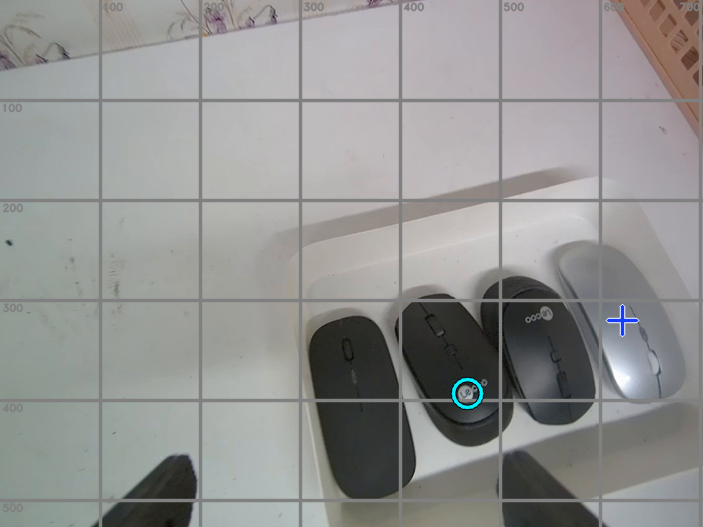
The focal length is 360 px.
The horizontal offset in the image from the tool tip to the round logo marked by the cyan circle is 0.079 m right.
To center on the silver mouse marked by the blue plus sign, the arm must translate right.
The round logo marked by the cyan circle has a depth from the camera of 0.238 m.
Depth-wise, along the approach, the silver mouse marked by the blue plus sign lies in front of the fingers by 0.152 m.
